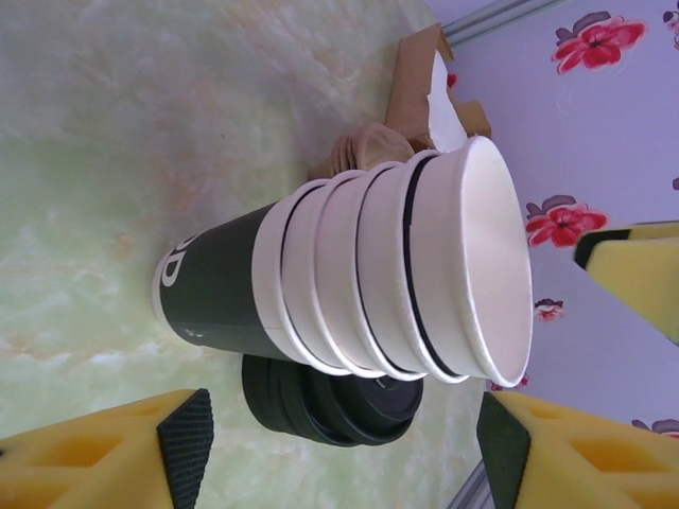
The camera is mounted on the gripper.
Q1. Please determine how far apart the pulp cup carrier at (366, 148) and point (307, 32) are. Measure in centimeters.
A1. 14.6

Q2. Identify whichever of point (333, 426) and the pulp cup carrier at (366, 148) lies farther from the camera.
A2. pulp cup carrier at (366, 148)

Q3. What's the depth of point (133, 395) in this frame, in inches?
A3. 8.4

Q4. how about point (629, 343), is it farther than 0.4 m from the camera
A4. yes

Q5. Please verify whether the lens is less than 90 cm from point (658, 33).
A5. yes

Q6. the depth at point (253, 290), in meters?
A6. 0.167

